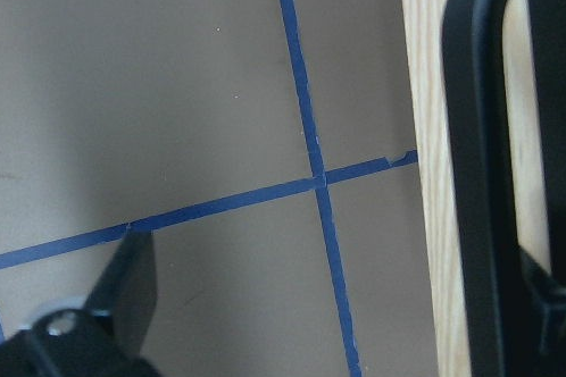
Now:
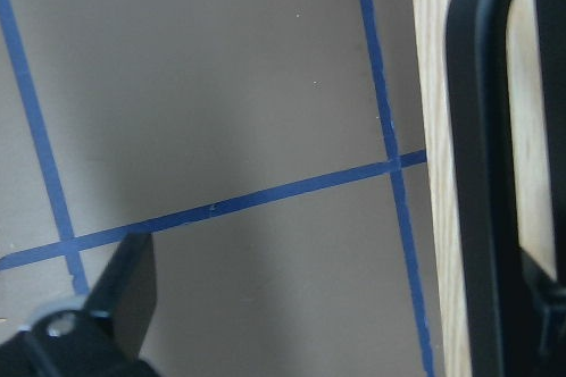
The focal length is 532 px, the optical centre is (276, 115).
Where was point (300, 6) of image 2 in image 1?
[221, 20]
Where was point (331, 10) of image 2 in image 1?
[252, 25]
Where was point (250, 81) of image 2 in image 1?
[169, 96]
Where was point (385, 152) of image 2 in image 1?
[310, 168]
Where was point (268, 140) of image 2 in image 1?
[188, 156]
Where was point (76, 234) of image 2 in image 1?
out of view
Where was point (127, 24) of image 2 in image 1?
[39, 37]
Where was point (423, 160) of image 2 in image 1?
[349, 177]
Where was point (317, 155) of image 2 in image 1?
[240, 171]
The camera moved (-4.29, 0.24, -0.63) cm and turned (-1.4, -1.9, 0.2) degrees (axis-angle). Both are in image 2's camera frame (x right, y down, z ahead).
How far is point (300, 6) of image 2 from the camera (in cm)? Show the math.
In image 1: (221, 20)
Lens distortion: small
With the camera's turn undone = (221, 20) rotated by (1.4, 1.9, -0.2) degrees = (238, 7)
Parallax in x = 238 - 300 = -62 px
Pixels from centre = 238 - 276 = -38 px
Depth = (focal length · move right - pixels from centre · move ahead) / parallax = (532 · (-4.29) - (-38) · (-0.63)) / (-62) = (-2282.28 - 23.94) / (-62) = -2306.22 / (-62) = 37.2 cm
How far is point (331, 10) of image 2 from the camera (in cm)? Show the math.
In image 1: (252, 25)
Lens distortion: small
With the camera's turn undone = (252, 25) rotated by (1.4, 1.9, -0.2) degrees = (269, 12)
Parallax in x = 269 - 331 = -62 px
Pixels from centre = 269 - 276 = -7 px
Depth = (focal length · move right - pixels from centre · move ahead) / parallax = (532 · (-4.29) - (-7) · (-0.63)) / (-62) = (-2282.28 - 4.41) / (-62) = -2286.69 / (-62) = 36.9 cm
